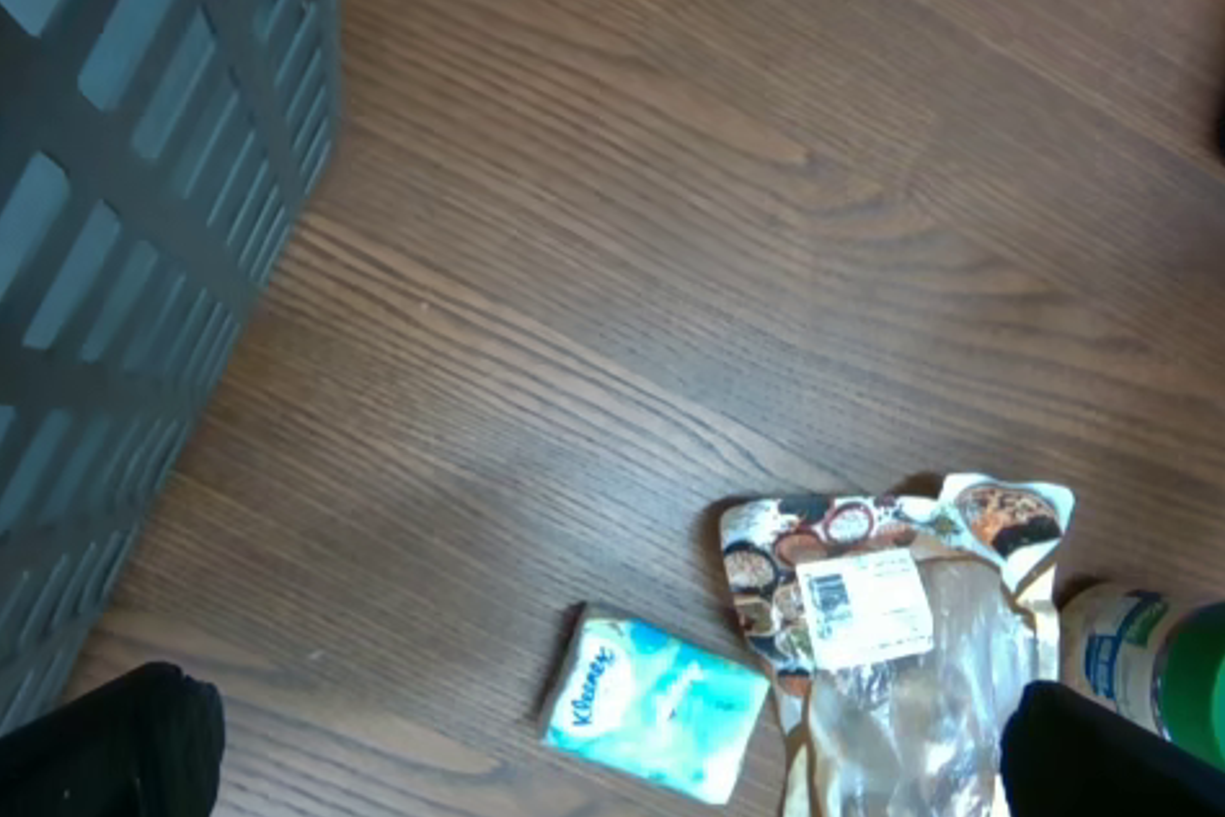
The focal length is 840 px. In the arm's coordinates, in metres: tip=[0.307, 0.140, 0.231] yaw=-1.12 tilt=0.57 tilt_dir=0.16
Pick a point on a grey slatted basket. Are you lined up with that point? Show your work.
Grey slatted basket: pixel (6, 259)
Spot straight below the gripper: (489, 553)
Offset right in the picture: about -0.085 m
Offset up in the picture: about 0.059 m
Picture right, in the arm's axes = (cos(yaw), sin(yaw)) = (cos(-1.12), sin(-1.12)) = (0.436, -0.900)
Picture up, in the arm's axes = (-sin(yaw), cos(yaw)) = (0.900, 0.436)
Move = offset right * picture right + offset up * picture up = -0.085 * (0.436, -0.900) + 0.059 * (0.900, 0.436) = (0.016, 0.102) m
New position = tip + move = (0.307, 0.140) + (0.016, 0.102) = (0.323, 0.242) m
Distance to move = sqrt(0.016^2 + 0.102^2) = 0.103 m
Lined up (within 0.02 m)? 0.103 >= 0.02, so no
